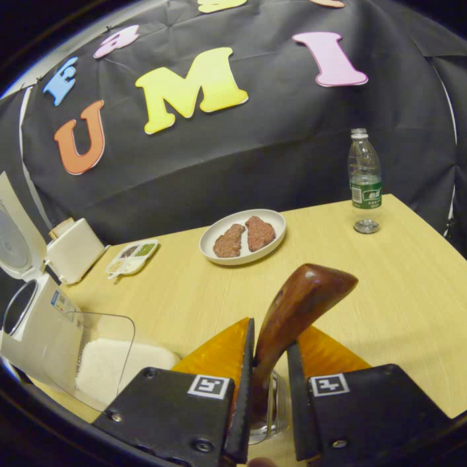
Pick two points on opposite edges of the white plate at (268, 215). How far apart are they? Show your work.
Actual size ≈ 20.4 cm
Edges: (201, 251), (285, 223)
Apparent size = sqrt((285 - 201)^2 + (251 - 223)^2) = 89 px
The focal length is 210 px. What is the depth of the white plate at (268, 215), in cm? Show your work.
Depth = focal length * actual size / apparent size = 210 * 20.4 / 89 = 48.1 cm
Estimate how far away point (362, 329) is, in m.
0.219
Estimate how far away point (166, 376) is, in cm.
6.3
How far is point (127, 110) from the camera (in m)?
0.491
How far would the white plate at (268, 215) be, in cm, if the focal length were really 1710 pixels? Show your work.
Depth = focal length * actual size / apparent size = 1710 * 20.4 / 89 = 392.0 cm
